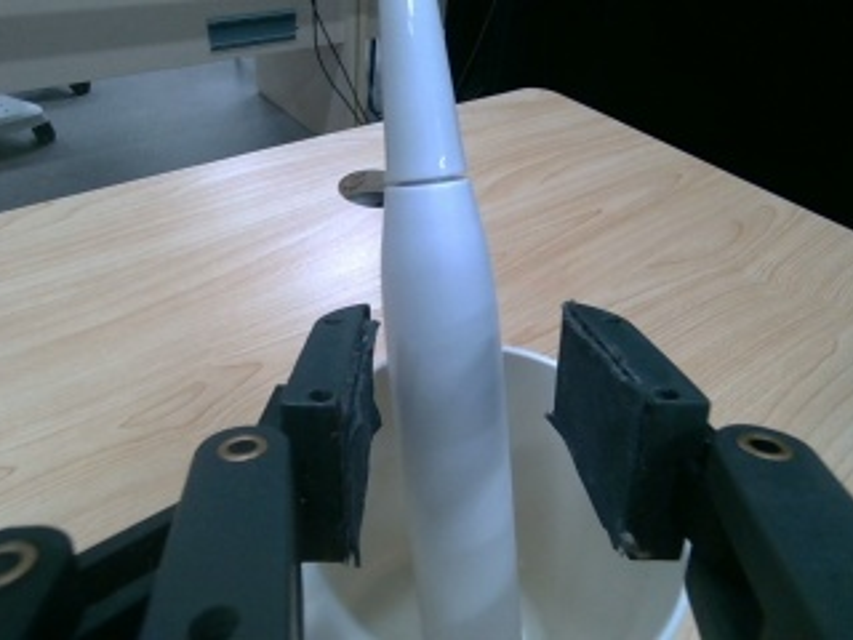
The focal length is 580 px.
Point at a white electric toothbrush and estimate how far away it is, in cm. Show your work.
Position in the image: (438, 286)
Endpoints: (388, 325), (497, 315)
Apparent span = √((497 - 388)² + (325 - 315)²) = 109 px
Real span ≈ 1.9 cm
Depth = focal length × real span / apparent span = 580 × 1.9 / 109 = 10.1 cm
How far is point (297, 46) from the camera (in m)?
1.380
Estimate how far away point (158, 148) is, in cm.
163.8
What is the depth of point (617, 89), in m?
1.119
